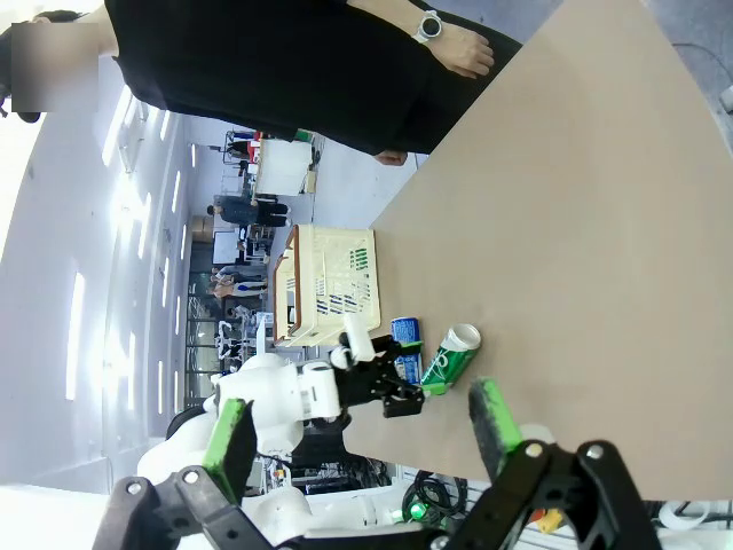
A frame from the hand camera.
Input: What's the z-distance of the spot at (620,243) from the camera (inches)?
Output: 14.9
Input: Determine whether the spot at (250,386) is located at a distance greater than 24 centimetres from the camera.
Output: yep
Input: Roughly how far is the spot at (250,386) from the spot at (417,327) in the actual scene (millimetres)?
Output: 348
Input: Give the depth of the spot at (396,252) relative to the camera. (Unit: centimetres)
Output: 91.2
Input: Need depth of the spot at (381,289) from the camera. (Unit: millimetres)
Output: 981
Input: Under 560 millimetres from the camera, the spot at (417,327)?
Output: nope
